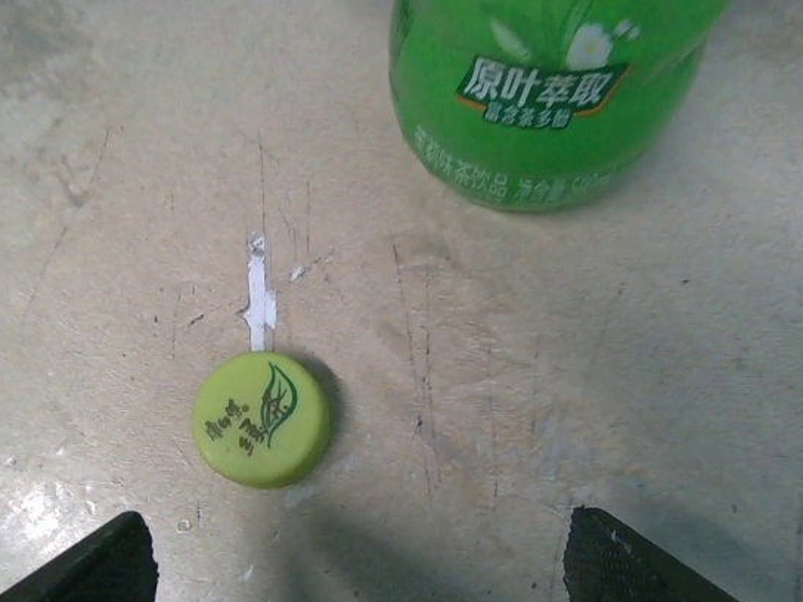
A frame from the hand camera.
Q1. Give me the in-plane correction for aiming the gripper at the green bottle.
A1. right by 3.2cm, then up by 6.4cm

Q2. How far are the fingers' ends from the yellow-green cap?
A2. about 3.9cm

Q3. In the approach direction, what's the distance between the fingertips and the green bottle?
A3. about 4.8cm

